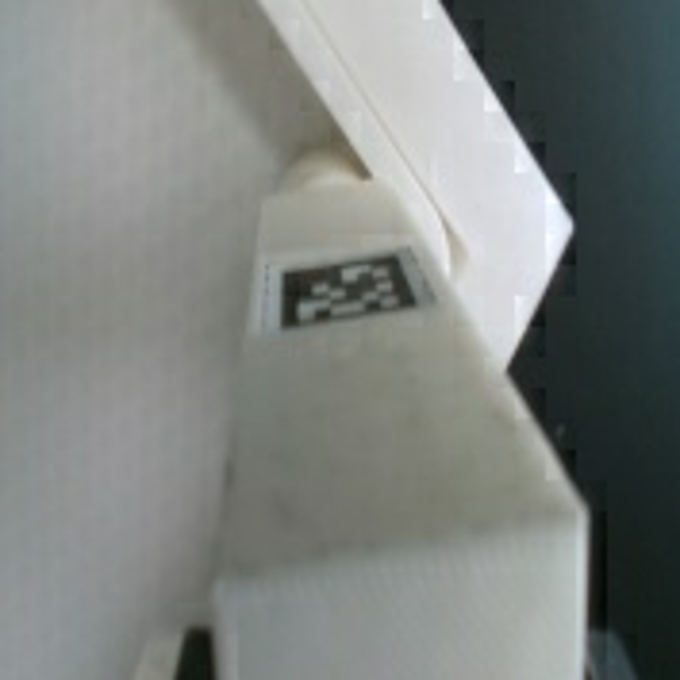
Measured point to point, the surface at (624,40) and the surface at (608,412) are 67 mm apart.
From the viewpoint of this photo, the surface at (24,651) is 188 mm away.
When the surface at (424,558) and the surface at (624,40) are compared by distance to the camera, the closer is the surface at (424,558).
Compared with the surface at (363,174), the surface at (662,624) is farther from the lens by 57 mm.
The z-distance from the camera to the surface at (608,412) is 202 mm.
